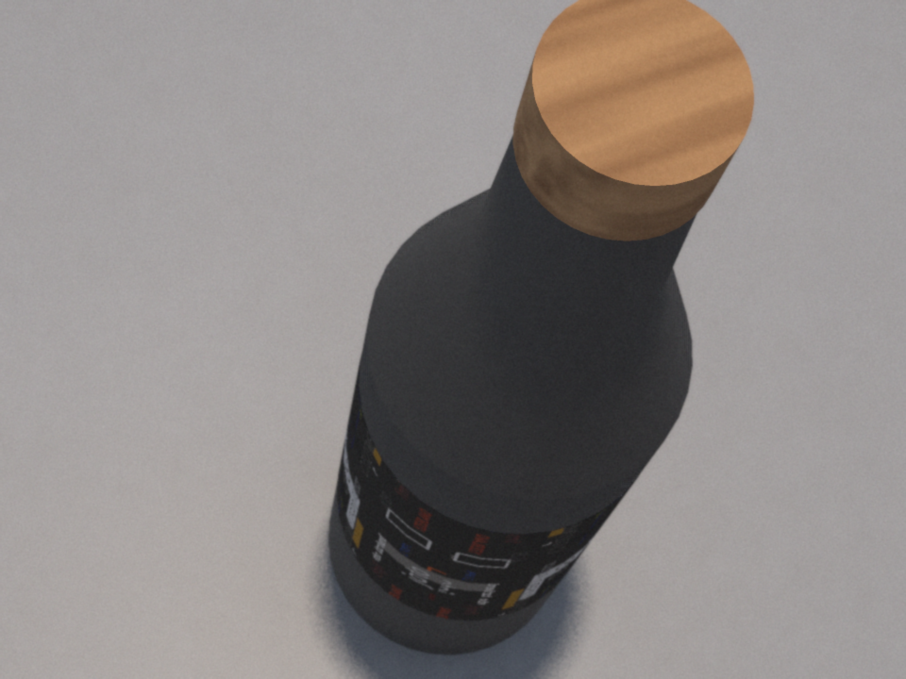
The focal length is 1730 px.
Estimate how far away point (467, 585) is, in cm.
36.3
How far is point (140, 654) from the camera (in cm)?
42.2
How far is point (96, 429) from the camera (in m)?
0.44
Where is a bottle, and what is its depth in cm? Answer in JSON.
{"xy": [536, 332], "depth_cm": 27.2}
